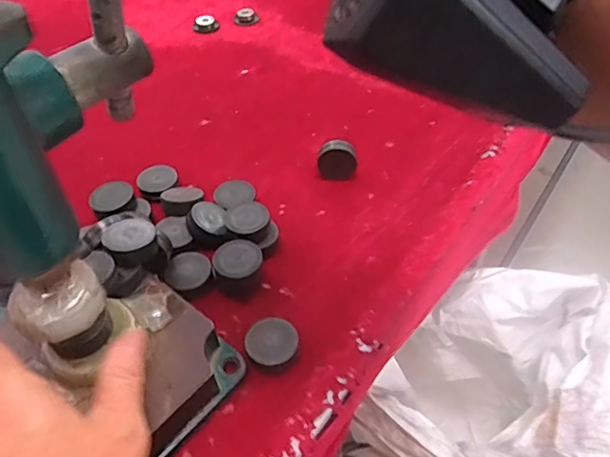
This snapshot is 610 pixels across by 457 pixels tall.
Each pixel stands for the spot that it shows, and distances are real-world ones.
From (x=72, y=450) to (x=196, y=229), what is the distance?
194 mm

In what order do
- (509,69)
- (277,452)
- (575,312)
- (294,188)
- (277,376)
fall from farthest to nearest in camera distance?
1. (575,312)
2. (294,188)
3. (277,376)
4. (277,452)
5. (509,69)

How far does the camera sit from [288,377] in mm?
324

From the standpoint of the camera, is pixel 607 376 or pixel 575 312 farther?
pixel 575 312

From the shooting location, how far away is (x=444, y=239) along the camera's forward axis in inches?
15.82

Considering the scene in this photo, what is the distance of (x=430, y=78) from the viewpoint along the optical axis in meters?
0.130

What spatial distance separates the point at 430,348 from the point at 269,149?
325 mm

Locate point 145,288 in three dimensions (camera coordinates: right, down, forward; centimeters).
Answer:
(-10.0, 3.7, 33.5)

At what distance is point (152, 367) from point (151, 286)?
5.7cm

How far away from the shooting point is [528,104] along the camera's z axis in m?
0.140

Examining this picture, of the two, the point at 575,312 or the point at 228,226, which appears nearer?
the point at 228,226

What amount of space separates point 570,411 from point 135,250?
388 mm

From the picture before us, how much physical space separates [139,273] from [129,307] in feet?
0.100

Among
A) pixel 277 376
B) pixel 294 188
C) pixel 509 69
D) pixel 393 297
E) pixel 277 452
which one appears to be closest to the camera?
pixel 509 69

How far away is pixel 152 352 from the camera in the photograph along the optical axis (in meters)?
0.305

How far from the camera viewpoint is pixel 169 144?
49.1 cm

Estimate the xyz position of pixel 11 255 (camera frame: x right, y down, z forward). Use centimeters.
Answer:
(-12.3, 1.1, 22.4)

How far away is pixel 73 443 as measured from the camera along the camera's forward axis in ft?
0.724

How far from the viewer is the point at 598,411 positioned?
447 mm

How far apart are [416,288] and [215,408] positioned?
0.156 m

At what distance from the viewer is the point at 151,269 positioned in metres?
0.357

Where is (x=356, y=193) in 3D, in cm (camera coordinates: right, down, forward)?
(4.3, -2.9, 44.3)

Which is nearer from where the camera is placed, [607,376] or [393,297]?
[393,297]
